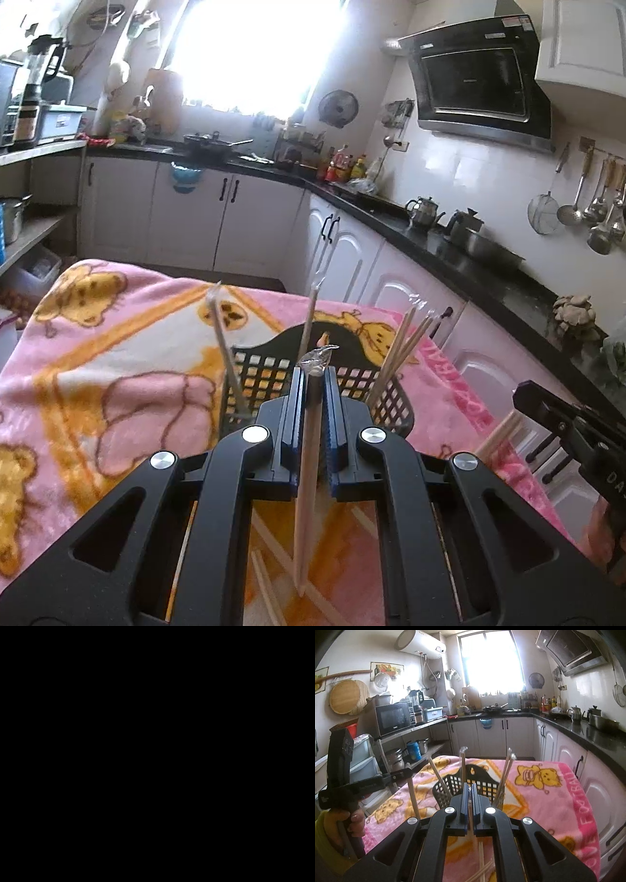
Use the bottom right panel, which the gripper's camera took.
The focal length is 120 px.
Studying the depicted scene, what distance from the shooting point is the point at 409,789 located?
7.49 inches

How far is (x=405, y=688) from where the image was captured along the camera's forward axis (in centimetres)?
128.4

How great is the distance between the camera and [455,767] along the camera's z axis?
63.4 cm

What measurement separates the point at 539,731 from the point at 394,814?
148.8 cm

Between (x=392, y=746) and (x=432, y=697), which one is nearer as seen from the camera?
(x=392, y=746)

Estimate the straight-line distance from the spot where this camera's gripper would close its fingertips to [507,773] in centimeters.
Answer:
14.3

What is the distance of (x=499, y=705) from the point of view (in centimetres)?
193.5

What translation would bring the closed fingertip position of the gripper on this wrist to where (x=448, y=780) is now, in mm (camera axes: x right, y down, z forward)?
(-65, 33, 219)

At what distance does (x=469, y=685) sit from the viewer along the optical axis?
1.956 metres

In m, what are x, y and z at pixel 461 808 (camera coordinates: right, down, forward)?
(-0.006, 0.039, 0.083)

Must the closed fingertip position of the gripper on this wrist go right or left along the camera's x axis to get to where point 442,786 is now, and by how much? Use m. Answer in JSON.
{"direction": "left", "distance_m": 0.075}

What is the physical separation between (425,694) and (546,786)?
81.40 inches

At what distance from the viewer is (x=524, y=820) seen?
6.5 centimetres

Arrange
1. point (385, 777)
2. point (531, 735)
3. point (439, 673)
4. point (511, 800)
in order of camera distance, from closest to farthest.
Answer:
point (385, 777) → point (511, 800) → point (531, 735) → point (439, 673)

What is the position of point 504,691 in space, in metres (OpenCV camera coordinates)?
(0.635, -1.183, 1.830)

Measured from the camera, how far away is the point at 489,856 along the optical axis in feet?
0.663

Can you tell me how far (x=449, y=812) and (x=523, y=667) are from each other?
234.1 centimetres

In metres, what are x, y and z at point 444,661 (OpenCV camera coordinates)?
(-0.454, -1.765, 1.633)

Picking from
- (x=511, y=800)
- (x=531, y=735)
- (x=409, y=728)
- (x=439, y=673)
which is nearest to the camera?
(x=511, y=800)

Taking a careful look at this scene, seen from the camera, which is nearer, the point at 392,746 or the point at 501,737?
the point at 392,746

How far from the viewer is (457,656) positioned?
172.1 centimetres

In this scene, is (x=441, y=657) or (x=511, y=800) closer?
(x=511, y=800)

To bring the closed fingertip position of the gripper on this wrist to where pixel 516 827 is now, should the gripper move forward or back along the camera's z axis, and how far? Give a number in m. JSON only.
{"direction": "back", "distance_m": 0.064}

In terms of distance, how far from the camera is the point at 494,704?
1959mm

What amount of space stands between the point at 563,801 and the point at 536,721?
1272mm

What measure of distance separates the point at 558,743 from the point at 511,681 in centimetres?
167.9

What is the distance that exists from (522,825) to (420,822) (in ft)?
0.221
